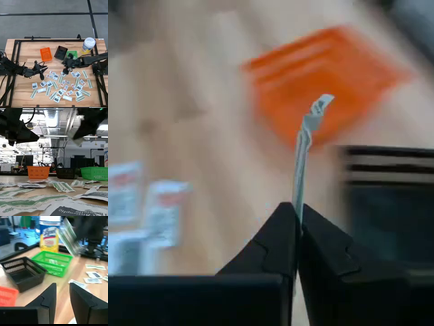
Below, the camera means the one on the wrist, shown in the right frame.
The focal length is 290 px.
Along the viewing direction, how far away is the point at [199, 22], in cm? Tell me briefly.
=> From the lens, the point at [199, 22] is about 43.4 cm away.
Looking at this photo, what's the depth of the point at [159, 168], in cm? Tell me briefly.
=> Seen from the camera, the point at [159, 168] lies at a depth of 30.2 cm.
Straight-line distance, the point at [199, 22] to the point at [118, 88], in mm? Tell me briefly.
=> Between the point at [199, 22] and the point at [118, 88], the distance is 163 mm.
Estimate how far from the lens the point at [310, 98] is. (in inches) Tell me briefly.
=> The point at [310, 98] sits 14.6 in from the camera.
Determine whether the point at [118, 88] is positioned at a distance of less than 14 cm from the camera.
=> No
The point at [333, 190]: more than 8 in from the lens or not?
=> Yes
